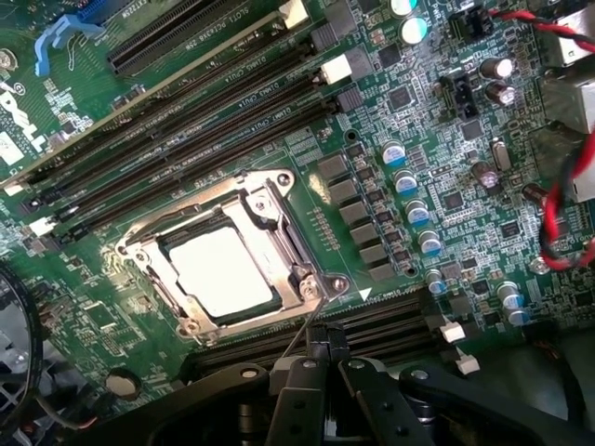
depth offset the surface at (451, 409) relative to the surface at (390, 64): -4.1 cm.
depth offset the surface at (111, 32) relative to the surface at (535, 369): -2.2 cm.
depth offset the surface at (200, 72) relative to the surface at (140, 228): -3.8 cm.
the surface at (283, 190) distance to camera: 15.4 cm.
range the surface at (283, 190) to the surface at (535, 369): 13.7 cm.
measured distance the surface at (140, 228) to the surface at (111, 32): 8.4 cm.
